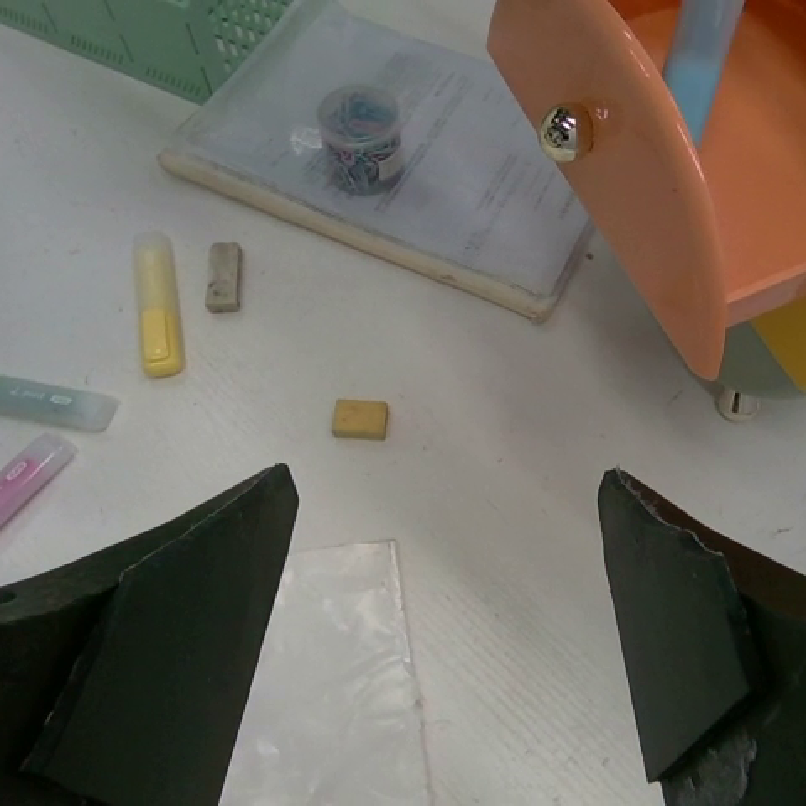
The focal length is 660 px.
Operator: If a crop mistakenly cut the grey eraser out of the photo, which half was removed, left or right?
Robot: left
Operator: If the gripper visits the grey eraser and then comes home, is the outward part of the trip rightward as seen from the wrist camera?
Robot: no
